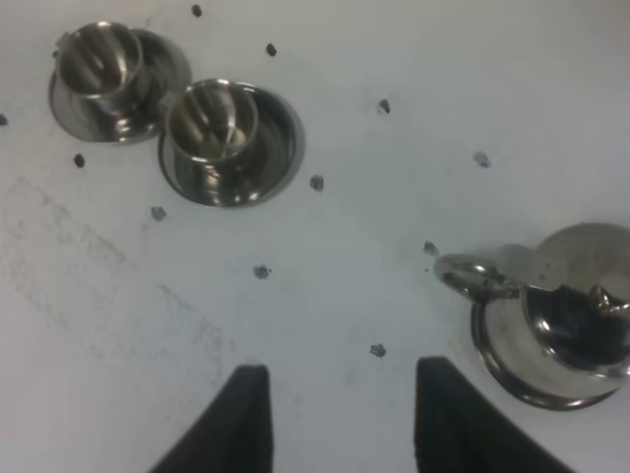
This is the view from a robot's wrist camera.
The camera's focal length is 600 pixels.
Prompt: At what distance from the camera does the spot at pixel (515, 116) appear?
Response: 40.8 cm

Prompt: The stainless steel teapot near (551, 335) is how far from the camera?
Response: 27.0 cm

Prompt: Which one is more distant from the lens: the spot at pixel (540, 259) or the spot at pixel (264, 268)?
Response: the spot at pixel (264, 268)

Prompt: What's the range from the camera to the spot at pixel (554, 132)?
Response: 40.3 cm

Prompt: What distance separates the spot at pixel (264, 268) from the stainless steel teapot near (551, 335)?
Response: 18.3 cm

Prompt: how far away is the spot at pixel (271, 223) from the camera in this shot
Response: 39.6 cm

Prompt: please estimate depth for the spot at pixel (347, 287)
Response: 37.8 cm

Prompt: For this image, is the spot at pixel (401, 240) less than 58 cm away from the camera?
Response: yes

